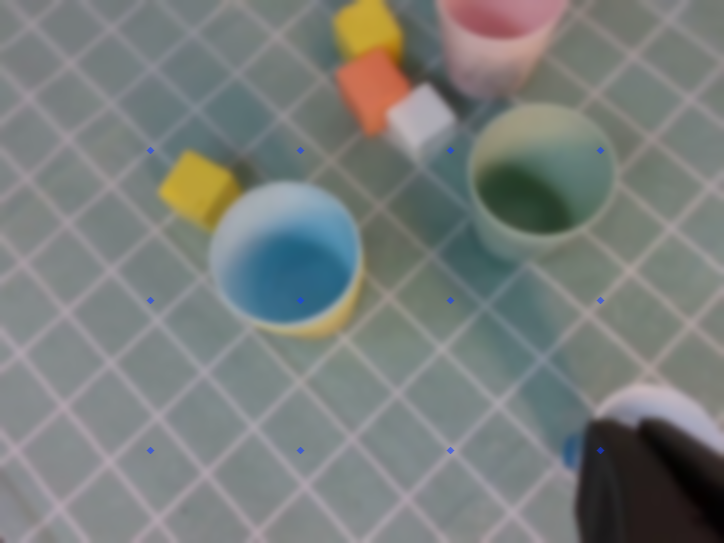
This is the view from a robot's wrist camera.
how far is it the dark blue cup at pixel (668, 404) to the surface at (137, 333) Approximately 32.8 cm
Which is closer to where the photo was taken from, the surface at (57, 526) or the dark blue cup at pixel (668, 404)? The dark blue cup at pixel (668, 404)
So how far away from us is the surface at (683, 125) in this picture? Approximately 48.3 cm
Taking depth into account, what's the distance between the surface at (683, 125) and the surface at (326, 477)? Approximately 34.5 cm
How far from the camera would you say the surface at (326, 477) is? Approximately 43.4 cm
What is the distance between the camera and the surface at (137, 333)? Approximately 46.7 cm
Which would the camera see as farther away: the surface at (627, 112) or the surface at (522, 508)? The surface at (627, 112)
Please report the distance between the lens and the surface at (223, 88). Approximately 51.0 cm
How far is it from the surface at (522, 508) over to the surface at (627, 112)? Approximately 28.2 cm
